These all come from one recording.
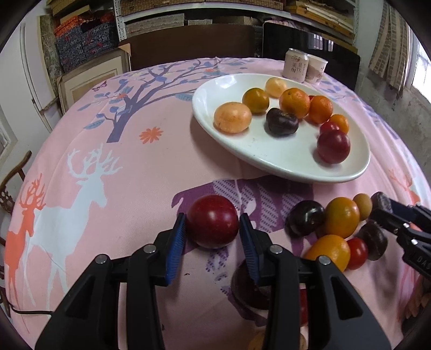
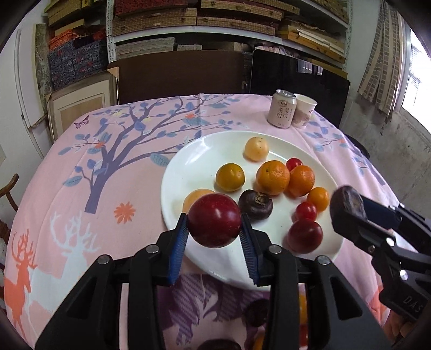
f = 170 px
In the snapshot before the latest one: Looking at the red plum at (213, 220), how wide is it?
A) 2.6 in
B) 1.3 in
B

